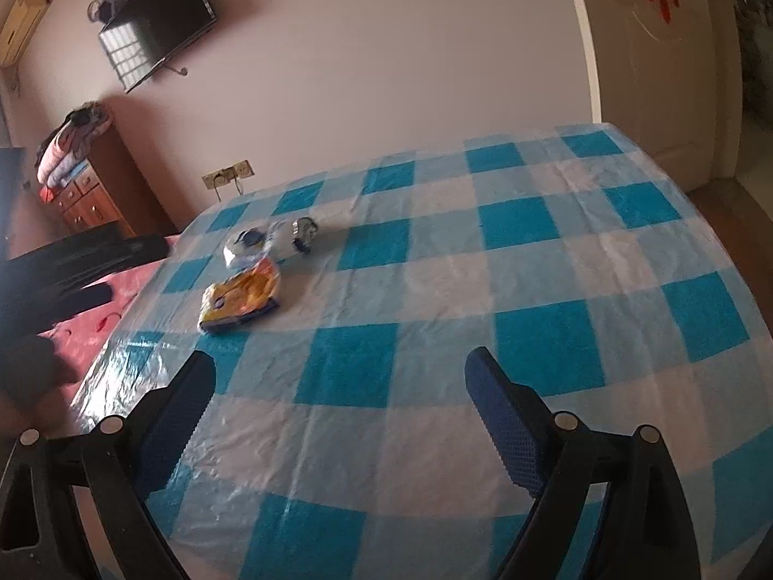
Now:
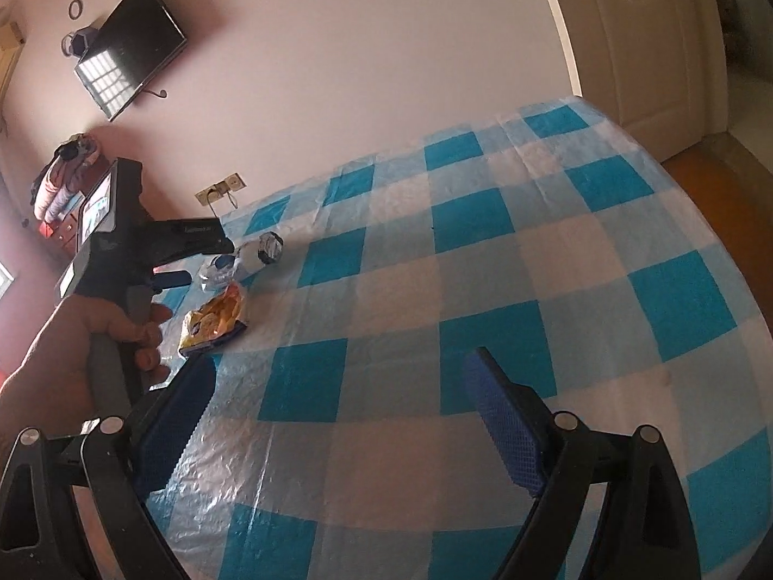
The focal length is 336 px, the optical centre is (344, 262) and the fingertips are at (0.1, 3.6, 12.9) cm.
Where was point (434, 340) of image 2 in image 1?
[488, 329]
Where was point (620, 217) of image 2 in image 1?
[652, 236]
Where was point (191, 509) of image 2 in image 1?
[207, 498]
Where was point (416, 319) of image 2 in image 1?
[469, 309]
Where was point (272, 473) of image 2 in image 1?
[312, 460]
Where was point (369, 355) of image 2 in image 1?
[422, 340]
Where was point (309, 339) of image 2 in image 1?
[353, 322]
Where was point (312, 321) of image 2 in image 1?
[357, 304]
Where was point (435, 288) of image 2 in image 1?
[486, 281]
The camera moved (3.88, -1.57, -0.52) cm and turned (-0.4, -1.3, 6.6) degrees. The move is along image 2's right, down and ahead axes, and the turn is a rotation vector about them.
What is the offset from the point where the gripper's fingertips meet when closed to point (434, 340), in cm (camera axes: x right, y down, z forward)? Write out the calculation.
Same point in image 1: (488, 329)
Lens distortion: too large to triangulate
Depth ≈ 17.5 cm
Right of the camera ≈ 4.9 cm
Down from the camera ≈ 4.2 cm
From the fingertips = (right, down, depth) − fingertips = (4.9, 4.2, 17.5) − (0.1, 3.6, 12.9) = (4.8, 0.6, 4.6) cm
Between the fingers? no
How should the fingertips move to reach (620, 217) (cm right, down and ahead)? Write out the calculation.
Same point in image 1: (652, 236)
Lens distortion: too large to triangulate
Depth ≈ 15.7 cm
Right of the camera ≈ 17.5 cm
Down from the camera ≈ -2.8 cm
From the fingertips = (right, down, depth) − fingertips = (17.5, -2.8, 15.7) − (0.1, 3.6, 12.9) = (17.4, -6.4, 2.8) cm
Between the fingers? no
